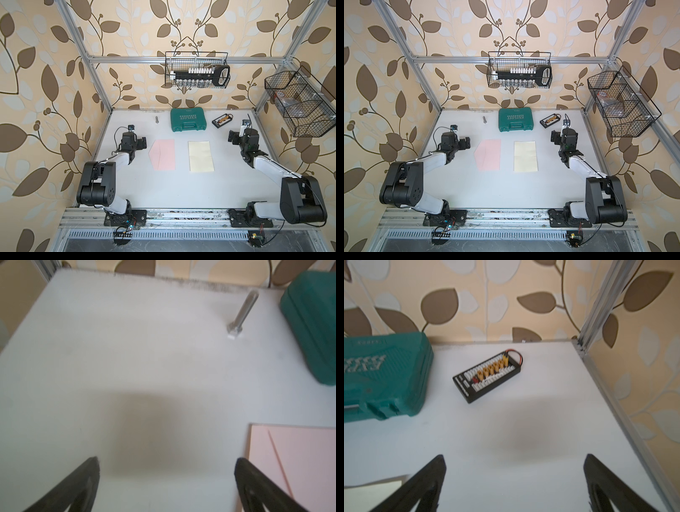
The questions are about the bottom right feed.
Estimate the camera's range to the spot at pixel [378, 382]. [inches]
9.2 in, roughly.

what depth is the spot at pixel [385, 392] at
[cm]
Looks like 22.2 cm.

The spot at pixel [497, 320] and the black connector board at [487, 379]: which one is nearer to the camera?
Going with the black connector board at [487, 379].

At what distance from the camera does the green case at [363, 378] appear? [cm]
Around 23.7 cm.

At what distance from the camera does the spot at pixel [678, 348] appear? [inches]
9.2 in.

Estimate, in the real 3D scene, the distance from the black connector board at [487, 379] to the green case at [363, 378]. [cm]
Around 20.9 cm, point to point.

